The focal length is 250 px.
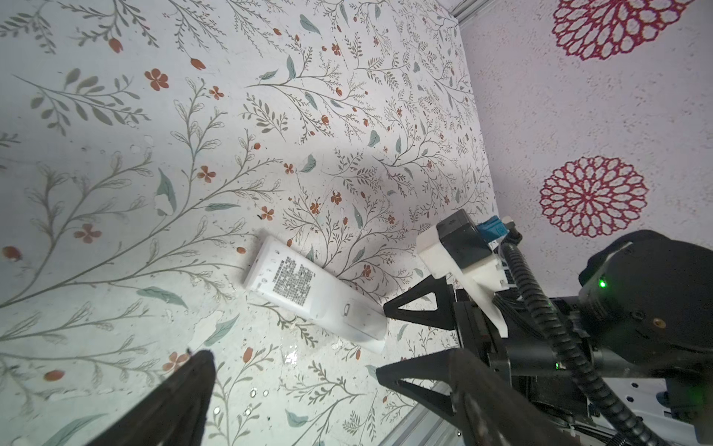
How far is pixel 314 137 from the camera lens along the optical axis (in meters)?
0.299

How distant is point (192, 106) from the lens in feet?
0.719

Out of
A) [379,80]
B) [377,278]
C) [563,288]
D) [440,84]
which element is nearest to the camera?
[377,278]

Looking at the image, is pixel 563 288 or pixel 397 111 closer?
pixel 397 111

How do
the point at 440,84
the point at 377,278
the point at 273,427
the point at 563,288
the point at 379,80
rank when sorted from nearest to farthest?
the point at 273,427 → the point at 377,278 → the point at 379,80 → the point at 440,84 → the point at 563,288

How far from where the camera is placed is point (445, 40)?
0.601m

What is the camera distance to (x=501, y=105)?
2.184ft

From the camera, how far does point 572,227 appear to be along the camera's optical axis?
0.586 meters

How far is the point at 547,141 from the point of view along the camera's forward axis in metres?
0.603

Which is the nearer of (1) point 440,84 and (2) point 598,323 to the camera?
(2) point 598,323

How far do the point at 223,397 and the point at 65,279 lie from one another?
0.134m

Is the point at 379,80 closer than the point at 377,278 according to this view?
No

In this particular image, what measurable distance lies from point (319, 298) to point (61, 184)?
206mm

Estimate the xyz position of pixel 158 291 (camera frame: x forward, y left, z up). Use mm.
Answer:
(185, 130, -49)

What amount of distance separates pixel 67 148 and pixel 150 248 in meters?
0.079

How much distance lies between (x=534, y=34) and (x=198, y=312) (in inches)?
34.09

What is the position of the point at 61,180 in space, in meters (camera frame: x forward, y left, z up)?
(0.162, 0.178, 0.025)

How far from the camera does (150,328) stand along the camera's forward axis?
17.9 cm

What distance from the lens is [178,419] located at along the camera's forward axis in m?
0.072

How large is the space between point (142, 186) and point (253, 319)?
0.438 feet

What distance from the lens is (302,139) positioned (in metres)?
0.288

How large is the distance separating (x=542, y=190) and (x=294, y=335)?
2.284ft

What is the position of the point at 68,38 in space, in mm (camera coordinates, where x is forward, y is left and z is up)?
(175, 187, 121)
